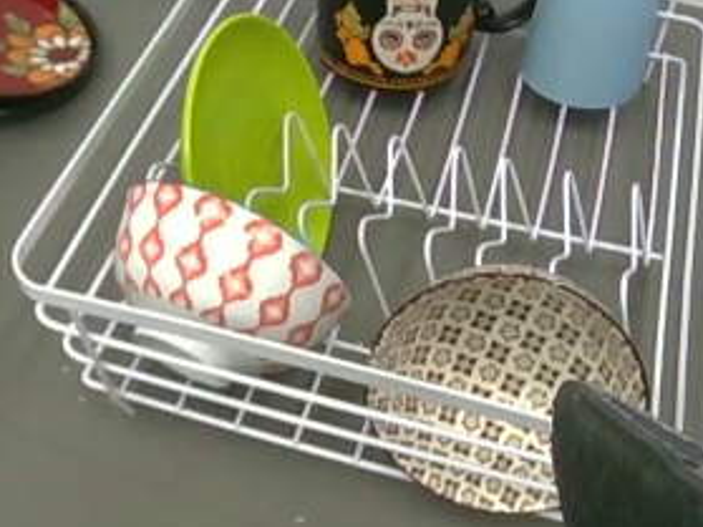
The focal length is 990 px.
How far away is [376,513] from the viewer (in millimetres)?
470

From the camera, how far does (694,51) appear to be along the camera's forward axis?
28.45 inches

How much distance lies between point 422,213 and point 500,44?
182 mm

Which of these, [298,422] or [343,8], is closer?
[298,422]

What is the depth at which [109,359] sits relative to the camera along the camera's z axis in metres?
0.518

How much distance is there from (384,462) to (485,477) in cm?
5.5

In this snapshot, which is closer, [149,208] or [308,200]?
[149,208]

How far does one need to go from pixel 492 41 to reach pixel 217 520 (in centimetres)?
40.7

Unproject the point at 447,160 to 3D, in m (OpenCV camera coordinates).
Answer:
(0.059, -0.065, 0.626)

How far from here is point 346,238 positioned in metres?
0.580

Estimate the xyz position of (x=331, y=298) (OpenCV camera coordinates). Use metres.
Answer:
(-0.009, 0.015, 0.433)

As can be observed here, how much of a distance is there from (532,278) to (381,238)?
7.29 inches

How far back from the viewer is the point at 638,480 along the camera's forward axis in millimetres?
117

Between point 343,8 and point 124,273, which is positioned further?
point 343,8

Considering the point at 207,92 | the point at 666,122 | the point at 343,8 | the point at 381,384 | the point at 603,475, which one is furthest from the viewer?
the point at 666,122

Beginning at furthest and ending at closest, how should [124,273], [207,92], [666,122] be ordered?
[666,122] → [207,92] → [124,273]

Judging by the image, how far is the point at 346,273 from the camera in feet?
1.843

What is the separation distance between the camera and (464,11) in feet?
2.028

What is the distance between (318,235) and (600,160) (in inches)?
7.79

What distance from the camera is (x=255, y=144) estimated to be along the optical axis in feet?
1.663

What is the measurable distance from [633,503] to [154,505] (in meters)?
0.377

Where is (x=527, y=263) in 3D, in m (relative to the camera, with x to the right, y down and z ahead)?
(0.100, 0.000, 0.575)

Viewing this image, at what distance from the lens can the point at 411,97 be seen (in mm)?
664
